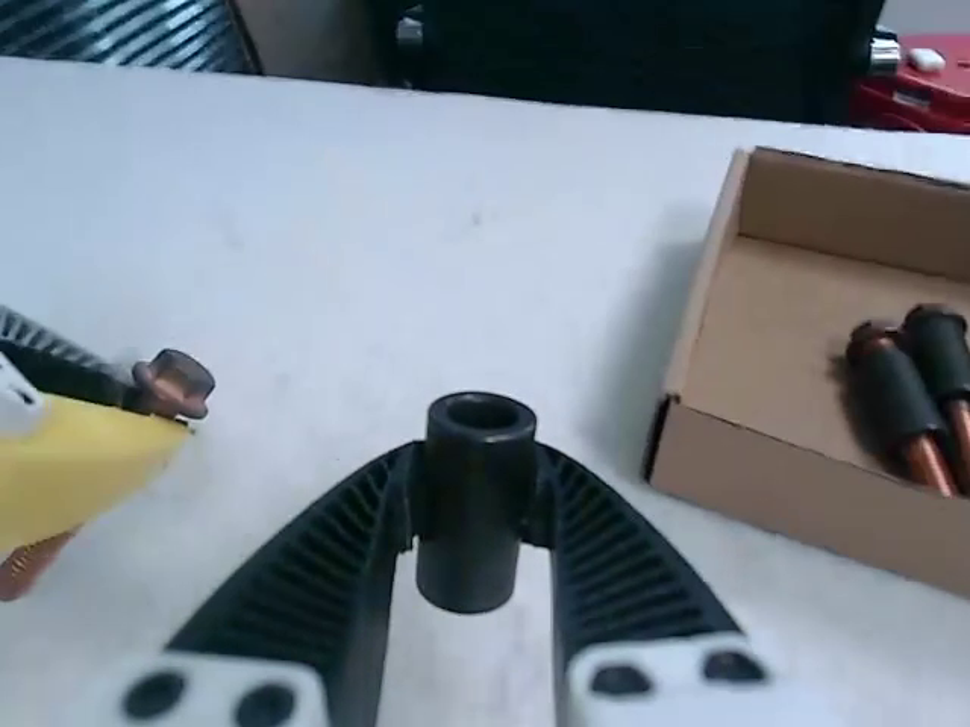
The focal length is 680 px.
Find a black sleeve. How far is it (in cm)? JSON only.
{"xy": [476, 500], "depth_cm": 12.1}
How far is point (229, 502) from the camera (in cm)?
22.0
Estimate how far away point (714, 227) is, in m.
0.246
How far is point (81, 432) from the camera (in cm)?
13.7
